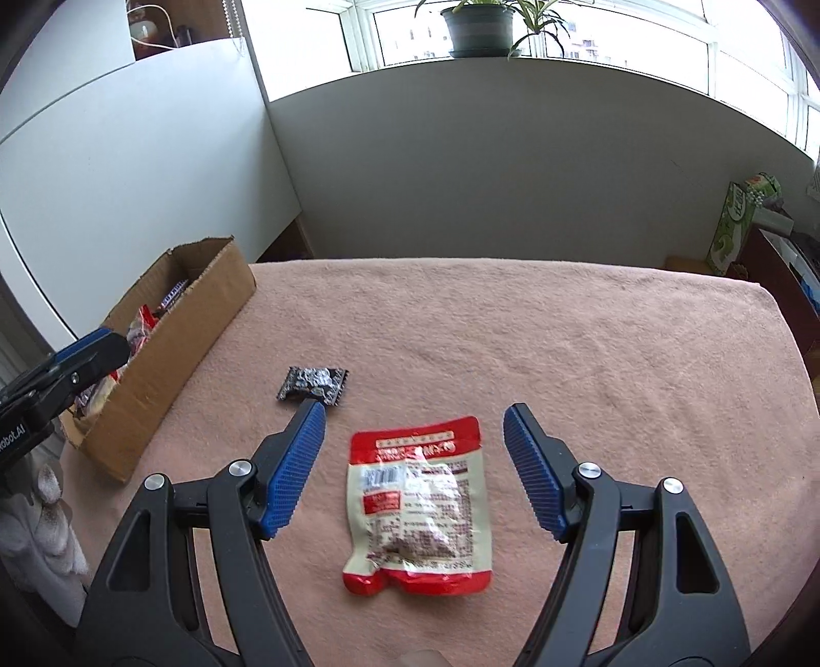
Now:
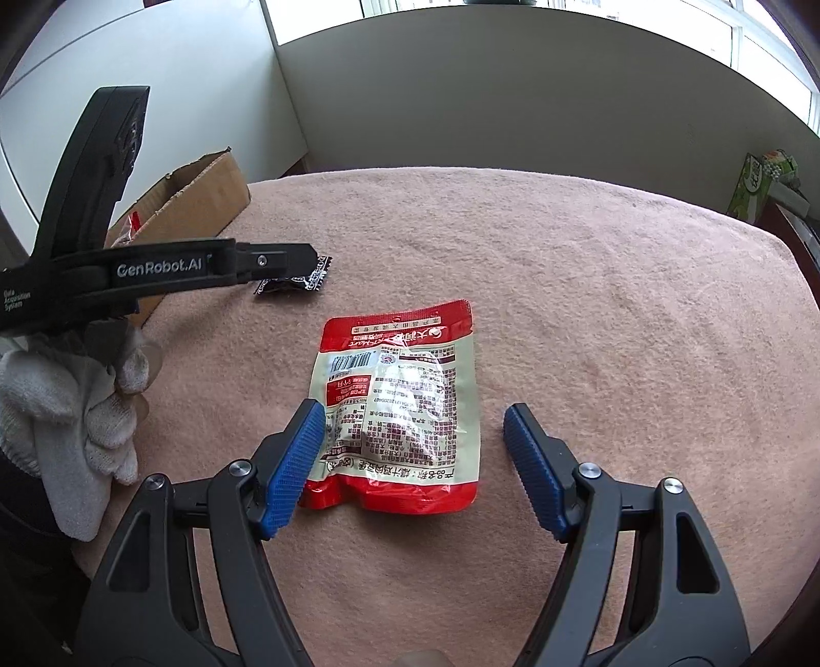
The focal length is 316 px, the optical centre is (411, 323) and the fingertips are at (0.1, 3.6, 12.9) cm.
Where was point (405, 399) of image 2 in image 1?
[430, 509]
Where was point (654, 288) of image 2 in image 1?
[639, 380]
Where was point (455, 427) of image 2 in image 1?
[471, 527]
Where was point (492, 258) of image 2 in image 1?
[495, 368]
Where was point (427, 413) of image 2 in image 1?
[448, 518]
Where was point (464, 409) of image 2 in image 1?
[478, 513]
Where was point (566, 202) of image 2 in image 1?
[560, 295]
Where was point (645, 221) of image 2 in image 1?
[633, 305]
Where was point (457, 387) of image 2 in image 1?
[471, 496]
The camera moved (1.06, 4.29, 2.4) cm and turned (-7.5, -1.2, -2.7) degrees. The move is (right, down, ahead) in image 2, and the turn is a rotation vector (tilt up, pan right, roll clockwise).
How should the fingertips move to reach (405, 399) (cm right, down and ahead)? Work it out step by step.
Same point in image 1: (430, 509)
Lens distortion: too large to triangulate
Estimated depth ≈ 12.0 cm
Right of the camera = (x - centre x) · depth / focal length = (405 - 411) · 12.0 / 316 = -0.2 cm
Down from the camera = (y - centre y) · depth / focal length = (399 - 323) · 12.0 / 316 = 2.9 cm
From the fingertips = (right, down, depth) - fingertips = (-0.2, 2.9, 12.0) - (0.1, 3.6, 12.9) = (-0.3, -0.7, -0.9) cm
Would the fingertips close on that exact spot? yes
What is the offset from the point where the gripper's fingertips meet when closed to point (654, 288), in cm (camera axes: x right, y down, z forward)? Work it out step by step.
Same point in image 1: (639, 380)
Lens distortion: too large to triangulate
Estimated depth ≈ 14.2 cm
Right of the camera ≈ 14.1 cm
Down from the camera ≈ -2.0 cm
From the fingertips = (right, down, depth) - fingertips = (14.1, -2.0, 14.2) - (0.1, 3.6, 12.9) = (14.0, -5.6, 1.3) cm
Would the fingertips close on that exact spot? no
